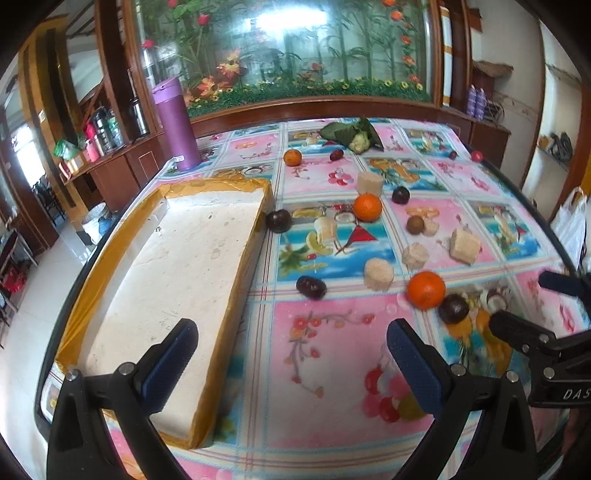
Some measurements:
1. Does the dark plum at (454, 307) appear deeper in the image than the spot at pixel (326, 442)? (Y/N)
Y
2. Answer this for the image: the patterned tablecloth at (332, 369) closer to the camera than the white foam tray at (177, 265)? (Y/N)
Y
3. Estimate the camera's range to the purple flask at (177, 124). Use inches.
14.8 in
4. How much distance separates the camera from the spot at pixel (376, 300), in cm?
18.8 cm
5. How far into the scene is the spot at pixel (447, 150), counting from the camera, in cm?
40.9 cm
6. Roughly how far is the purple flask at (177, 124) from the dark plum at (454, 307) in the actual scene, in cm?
54.1 cm
